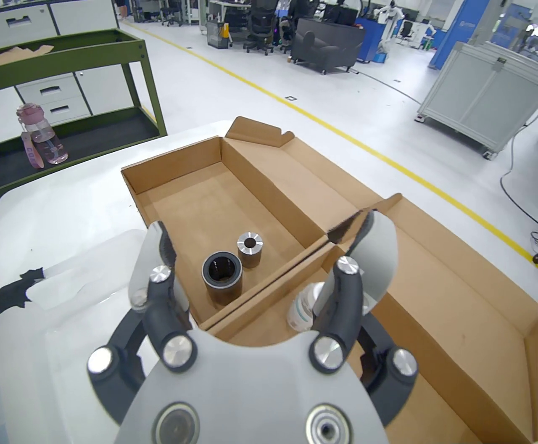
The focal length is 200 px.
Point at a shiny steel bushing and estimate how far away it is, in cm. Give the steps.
Position in the image: (250, 257)
Endpoints: (250, 232), (250, 268)
Size in pixels = 268 − 232 = 36 px
Actual size ≈ 5.9 cm
Depth = focal length × actual size ÷ size in pixels = 200 × 5.9 ÷ 36 = 32.8 cm
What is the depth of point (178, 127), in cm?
172.3
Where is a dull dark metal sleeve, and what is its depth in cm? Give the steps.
Position in the image: (222, 292)
Endpoints: (202, 278), (242, 278)
Size in pixels = 242 − 202 = 40 px
Actual size ≈ 4.9 cm
Depth = focal length × actual size ÷ size in pixels = 200 × 4.9 ÷ 40 = 24.5 cm
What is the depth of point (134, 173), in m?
0.378
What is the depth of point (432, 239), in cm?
37.8
